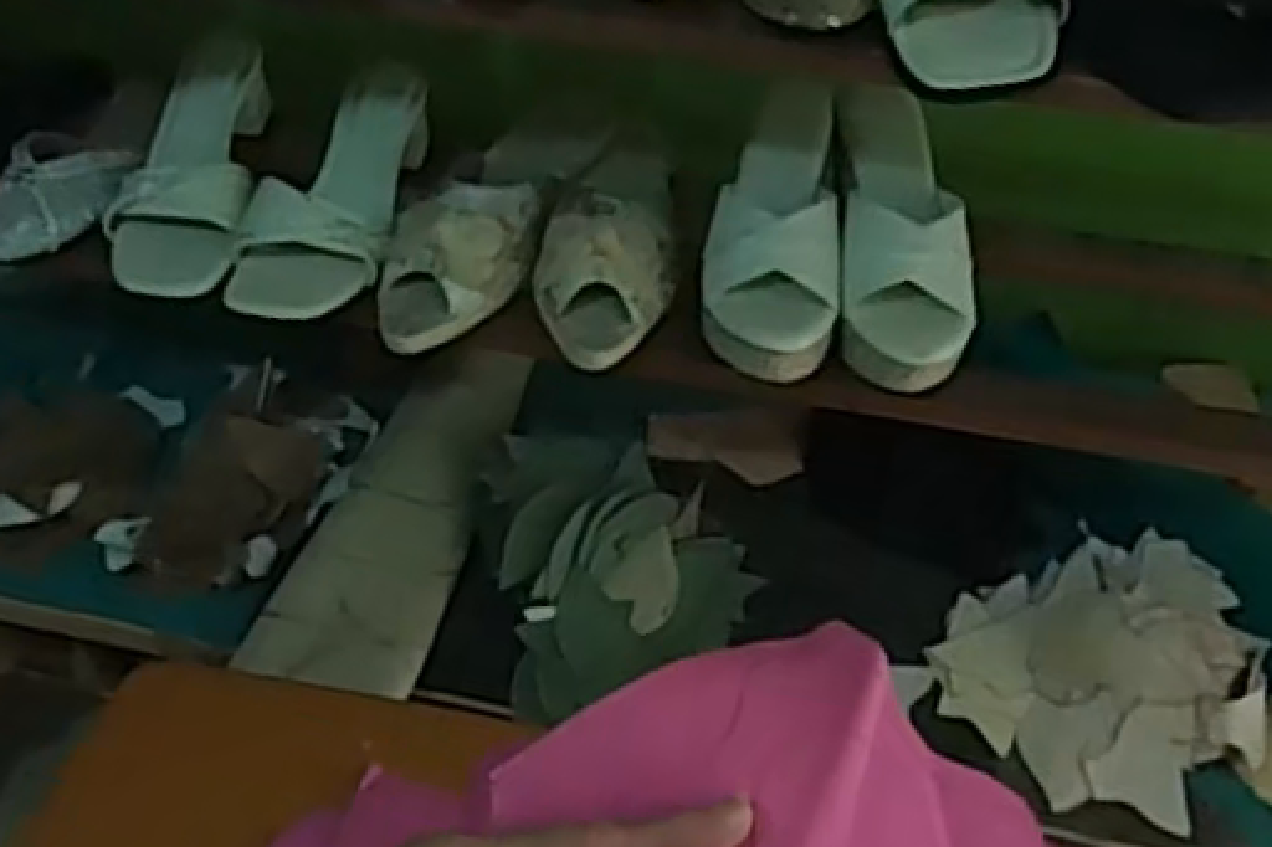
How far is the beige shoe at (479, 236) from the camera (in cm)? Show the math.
Opposite edges: (539, 115), (398, 354)
Physical size parallel to the image plane ≈ 18.5 cm
Size in the image = √((539 - 398)² + (354 - 115)²) = 277 px
Focal length ≈ 1450 px
Depth = focal length × physical size / size in the image = 1450 × 18.5 / 277 = 96.8 cm
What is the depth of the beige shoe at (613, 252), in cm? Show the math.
Opposite edges: (652, 136), (574, 366)
Physical size parallel to the image plane ≈ 16.1 cm
Size in the image = √((652 - 574)² + (366 - 136)²) = 243 px
Depth = focal length × physical size / size in the image = 1450 × 16.1 / 243 = 96.1 cm
